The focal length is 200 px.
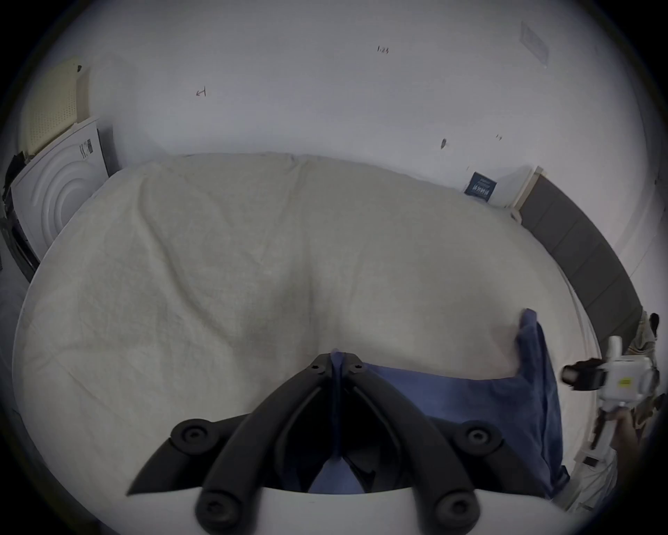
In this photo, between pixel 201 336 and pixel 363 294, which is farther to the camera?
pixel 363 294

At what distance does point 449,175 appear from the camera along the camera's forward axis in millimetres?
737

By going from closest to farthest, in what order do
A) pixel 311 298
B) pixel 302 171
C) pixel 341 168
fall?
1. pixel 311 298
2. pixel 302 171
3. pixel 341 168

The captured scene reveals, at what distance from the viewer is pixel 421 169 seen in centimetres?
72.8

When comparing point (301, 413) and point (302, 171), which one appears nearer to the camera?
point (301, 413)

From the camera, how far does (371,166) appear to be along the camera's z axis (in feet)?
2.187

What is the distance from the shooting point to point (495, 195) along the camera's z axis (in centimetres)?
78.3

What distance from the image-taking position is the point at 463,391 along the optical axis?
19.3cm

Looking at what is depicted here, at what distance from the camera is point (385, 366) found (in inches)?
8.63

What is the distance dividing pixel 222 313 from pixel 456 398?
321 mm

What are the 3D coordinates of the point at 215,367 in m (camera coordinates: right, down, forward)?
(-0.132, 0.111, 0.178)

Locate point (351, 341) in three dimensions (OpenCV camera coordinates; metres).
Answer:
(0.021, 0.090, 0.233)

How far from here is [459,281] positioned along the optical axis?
0.340 m

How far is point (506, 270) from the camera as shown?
403mm

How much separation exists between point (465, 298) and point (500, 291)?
0.441 ft

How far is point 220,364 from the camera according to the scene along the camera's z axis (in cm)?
18.2

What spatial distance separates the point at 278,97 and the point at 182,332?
0.754 m

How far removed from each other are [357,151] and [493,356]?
2.517ft

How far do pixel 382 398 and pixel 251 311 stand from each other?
207 millimetres

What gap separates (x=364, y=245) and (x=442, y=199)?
0.461 meters

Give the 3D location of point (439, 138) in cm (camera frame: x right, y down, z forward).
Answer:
(42.6, -52.7, 61.8)

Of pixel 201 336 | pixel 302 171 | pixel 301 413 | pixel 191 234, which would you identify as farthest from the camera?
pixel 302 171

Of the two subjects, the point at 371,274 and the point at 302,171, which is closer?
the point at 371,274
